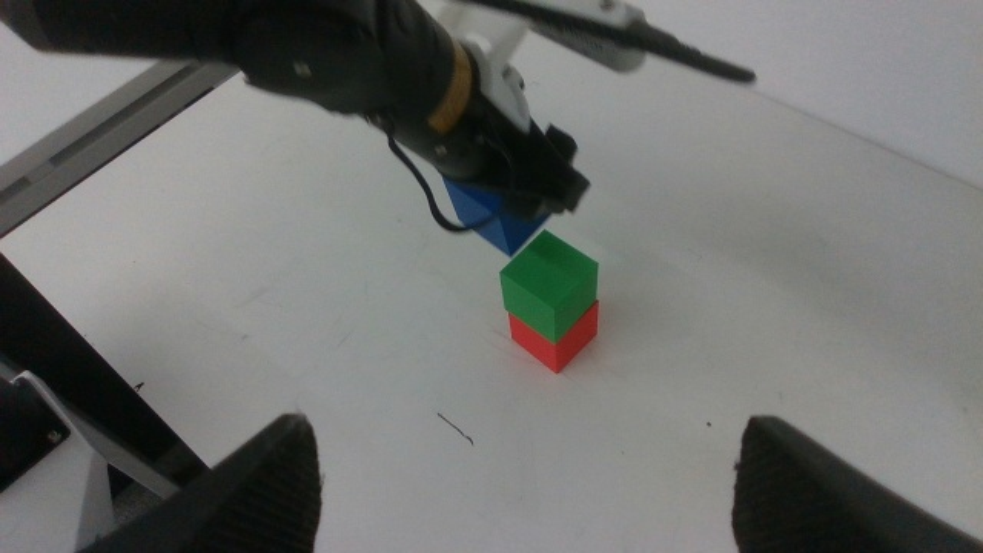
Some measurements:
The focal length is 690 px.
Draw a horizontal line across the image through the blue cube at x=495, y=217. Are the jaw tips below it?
Yes.

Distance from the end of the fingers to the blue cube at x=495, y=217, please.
Distance is 11.7 in.

